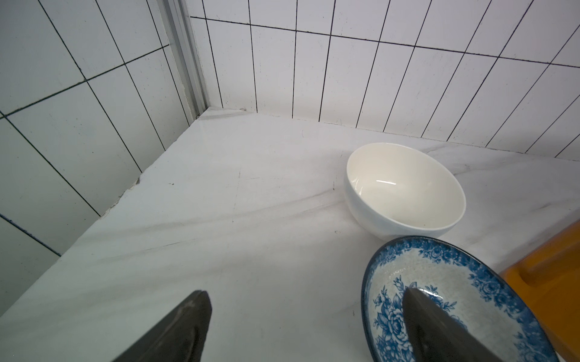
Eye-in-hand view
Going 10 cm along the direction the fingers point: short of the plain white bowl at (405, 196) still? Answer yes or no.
yes
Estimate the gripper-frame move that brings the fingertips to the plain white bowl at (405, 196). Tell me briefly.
Go 13.1 cm right, 4.1 cm down and 15.5 cm forward.
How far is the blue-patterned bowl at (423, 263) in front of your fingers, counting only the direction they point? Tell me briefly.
Around 6.4 cm to go.
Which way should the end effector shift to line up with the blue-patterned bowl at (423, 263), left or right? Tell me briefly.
Easy: right.
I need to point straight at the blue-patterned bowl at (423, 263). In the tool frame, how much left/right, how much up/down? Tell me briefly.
Move 10.6 cm right and 4.9 cm down.
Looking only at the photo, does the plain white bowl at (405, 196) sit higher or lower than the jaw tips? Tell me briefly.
In the photo, the plain white bowl at (405, 196) appears higher than the jaw tips.
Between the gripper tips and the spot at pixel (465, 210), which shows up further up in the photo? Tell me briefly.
In the photo, the spot at pixel (465, 210) appears further up.
